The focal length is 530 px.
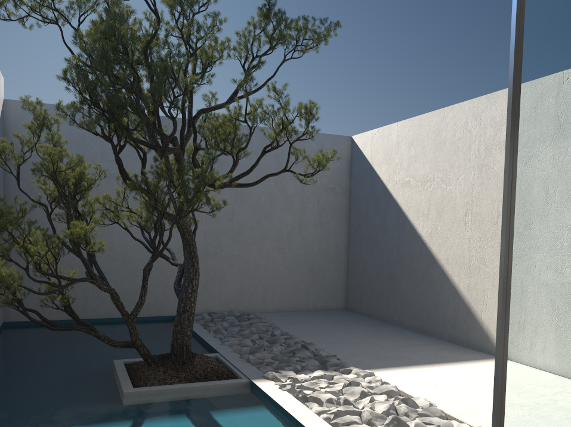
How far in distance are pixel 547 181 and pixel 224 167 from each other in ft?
19.4

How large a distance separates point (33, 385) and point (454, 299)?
4.39 meters

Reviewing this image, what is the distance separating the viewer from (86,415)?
3.48 metres

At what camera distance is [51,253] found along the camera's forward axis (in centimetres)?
424

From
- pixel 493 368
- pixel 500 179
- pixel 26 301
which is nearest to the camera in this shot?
pixel 493 368

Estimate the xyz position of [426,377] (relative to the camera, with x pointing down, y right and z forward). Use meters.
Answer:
(1.42, 1.22, 4.47)

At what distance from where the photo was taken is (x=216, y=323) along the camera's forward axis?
6625 mm

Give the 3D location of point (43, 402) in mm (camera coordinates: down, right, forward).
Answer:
(1364, -1747, 3731)

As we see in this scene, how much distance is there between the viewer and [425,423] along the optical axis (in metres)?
3.32

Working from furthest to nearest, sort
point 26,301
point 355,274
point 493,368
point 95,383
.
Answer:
point 355,274 > point 26,301 > point 493,368 > point 95,383

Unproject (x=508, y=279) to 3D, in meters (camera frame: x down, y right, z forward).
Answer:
(0.25, 0.85, 1.99)

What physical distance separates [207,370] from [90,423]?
1.19m

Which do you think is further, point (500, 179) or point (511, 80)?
point (500, 179)

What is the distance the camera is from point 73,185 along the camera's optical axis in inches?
180

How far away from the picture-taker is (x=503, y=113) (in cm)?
549

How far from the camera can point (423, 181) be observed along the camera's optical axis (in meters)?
6.66

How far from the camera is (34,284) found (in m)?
6.68

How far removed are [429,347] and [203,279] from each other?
335cm

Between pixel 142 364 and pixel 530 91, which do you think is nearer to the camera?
pixel 530 91

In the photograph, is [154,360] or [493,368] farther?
[493,368]

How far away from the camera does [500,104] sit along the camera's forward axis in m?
5.55

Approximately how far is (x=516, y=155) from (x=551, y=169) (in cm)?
20

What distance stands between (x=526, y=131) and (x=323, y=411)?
7.68 ft
